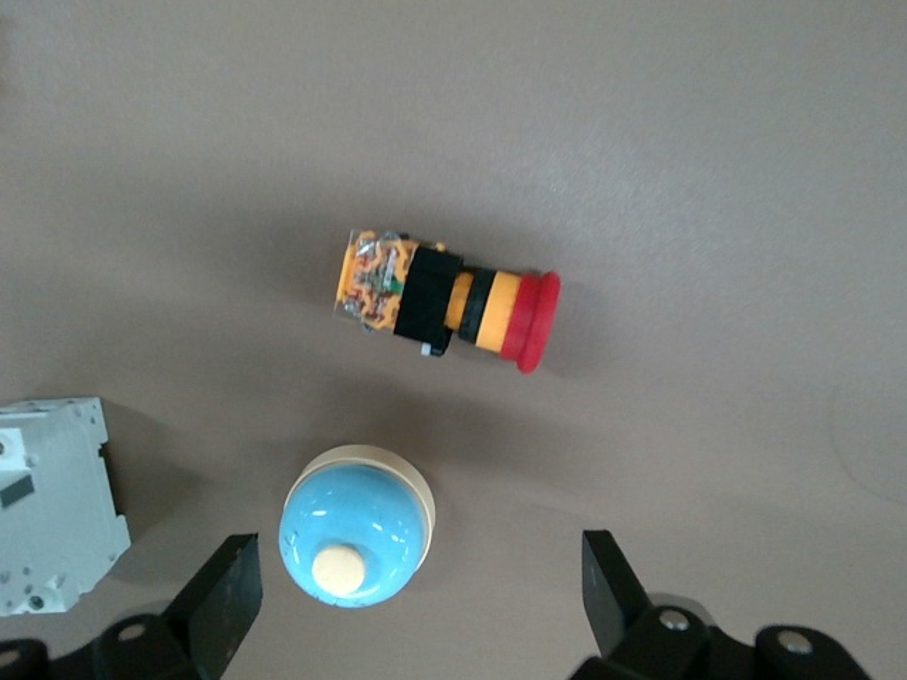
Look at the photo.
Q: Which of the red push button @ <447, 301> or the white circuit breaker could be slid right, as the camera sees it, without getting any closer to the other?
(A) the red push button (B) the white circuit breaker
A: A
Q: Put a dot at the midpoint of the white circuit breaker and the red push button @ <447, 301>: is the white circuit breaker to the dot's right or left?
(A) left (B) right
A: A
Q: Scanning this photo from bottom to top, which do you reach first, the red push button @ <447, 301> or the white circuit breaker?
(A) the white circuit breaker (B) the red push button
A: A
